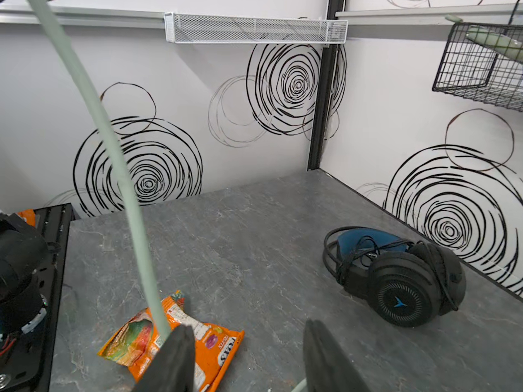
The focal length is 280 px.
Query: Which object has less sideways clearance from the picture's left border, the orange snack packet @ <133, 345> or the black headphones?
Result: the orange snack packet
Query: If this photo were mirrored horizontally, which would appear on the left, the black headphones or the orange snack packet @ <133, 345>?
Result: the black headphones
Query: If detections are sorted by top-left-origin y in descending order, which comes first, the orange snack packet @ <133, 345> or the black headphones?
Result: the orange snack packet
